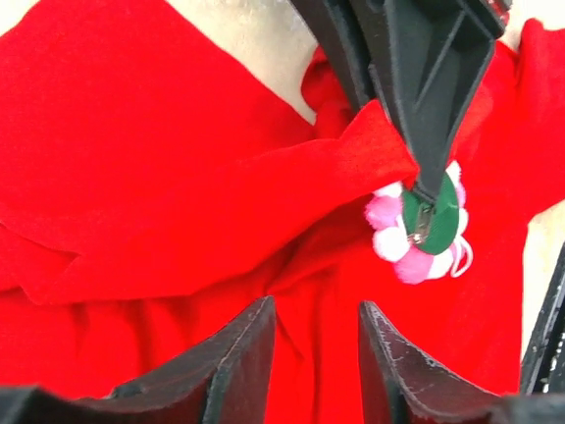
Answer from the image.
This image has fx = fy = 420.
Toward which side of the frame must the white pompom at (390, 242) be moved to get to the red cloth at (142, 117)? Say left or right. left
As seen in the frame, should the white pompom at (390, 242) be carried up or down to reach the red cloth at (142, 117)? up
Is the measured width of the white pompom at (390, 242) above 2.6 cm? no
